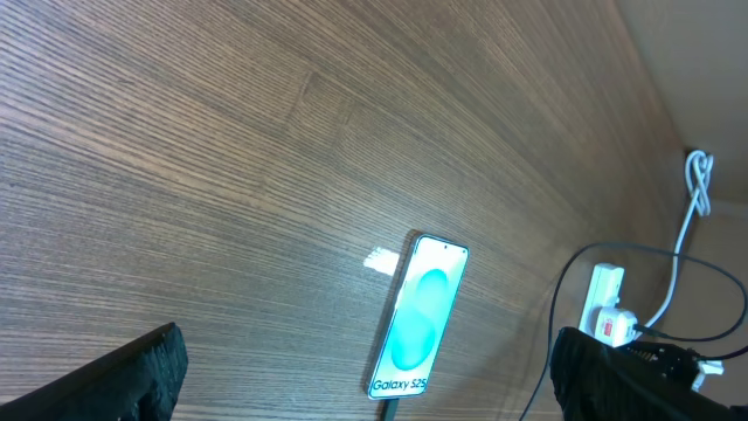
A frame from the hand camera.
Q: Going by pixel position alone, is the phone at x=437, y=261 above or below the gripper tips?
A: Above
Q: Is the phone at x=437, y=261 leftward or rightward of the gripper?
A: Right
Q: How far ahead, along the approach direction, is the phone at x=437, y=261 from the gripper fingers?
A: 208mm
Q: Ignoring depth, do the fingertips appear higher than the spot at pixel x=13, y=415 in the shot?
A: Yes
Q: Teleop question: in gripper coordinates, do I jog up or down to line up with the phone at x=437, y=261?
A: Down
